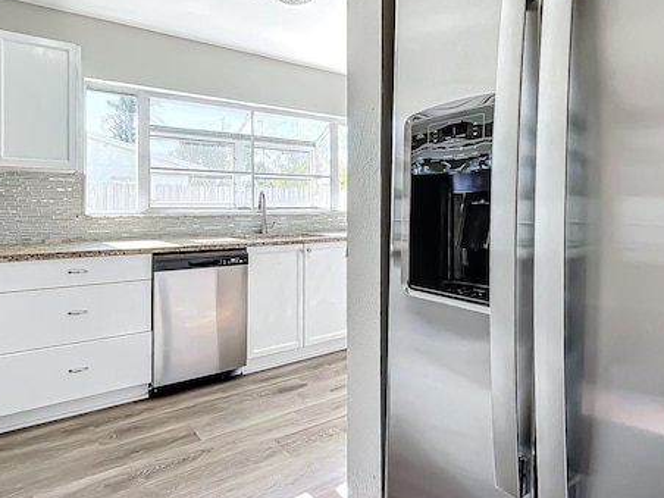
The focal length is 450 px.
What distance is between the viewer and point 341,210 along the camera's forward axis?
4.51 m

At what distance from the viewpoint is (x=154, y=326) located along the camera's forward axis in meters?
2.68

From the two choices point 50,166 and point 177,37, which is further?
point 177,37

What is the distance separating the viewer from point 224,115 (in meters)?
3.69

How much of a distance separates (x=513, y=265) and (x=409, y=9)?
1.69 feet

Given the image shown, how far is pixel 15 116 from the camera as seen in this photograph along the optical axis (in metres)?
2.33

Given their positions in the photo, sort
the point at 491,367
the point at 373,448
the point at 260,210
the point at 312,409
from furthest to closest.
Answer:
the point at 260,210, the point at 312,409, the point at 373,448, the point at 491,367

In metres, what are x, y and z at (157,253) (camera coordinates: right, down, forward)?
(-1.06, 0.02, 2.64)

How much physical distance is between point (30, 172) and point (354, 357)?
2.68 meters

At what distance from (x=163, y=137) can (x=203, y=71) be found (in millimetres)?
627

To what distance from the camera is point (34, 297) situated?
2.24 meters

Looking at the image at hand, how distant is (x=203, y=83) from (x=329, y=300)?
2012 millimetres

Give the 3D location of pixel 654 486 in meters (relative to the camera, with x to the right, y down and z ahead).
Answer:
(0.36, 0.27, 0.58)

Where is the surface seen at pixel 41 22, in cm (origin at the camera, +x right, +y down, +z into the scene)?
(-190, -148, 266)

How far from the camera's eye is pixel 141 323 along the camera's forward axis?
2.63 metres

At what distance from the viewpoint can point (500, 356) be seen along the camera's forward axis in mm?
686

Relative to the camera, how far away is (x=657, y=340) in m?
0.56

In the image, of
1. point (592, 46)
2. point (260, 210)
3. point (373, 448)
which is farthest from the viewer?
point (260, 210)

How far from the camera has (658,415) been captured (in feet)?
1.84

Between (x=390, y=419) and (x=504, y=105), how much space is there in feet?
2.07

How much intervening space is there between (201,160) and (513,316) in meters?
3.33

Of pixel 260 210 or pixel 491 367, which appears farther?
pixel 260 210

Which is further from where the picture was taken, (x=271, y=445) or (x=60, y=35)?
(x=60, y=35)
